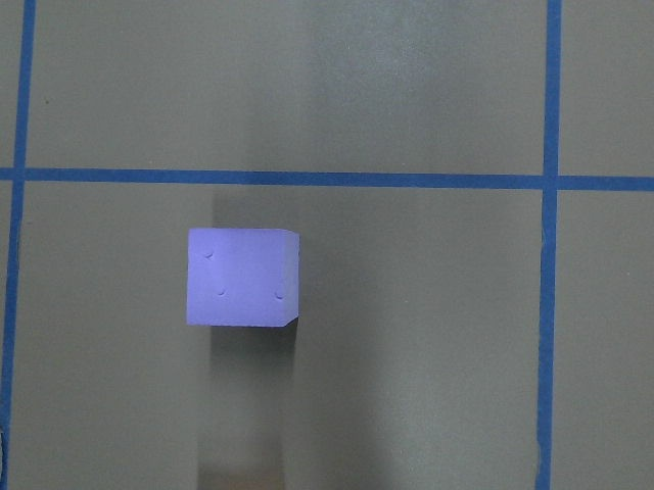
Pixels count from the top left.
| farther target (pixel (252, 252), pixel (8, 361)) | pixel (8, 361) |
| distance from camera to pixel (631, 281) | 12.8 inches |
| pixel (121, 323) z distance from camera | 14.2 inches |
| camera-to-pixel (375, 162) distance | 13.6 inches |
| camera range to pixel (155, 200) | 14.2 inches |
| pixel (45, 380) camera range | 14.3 inches |
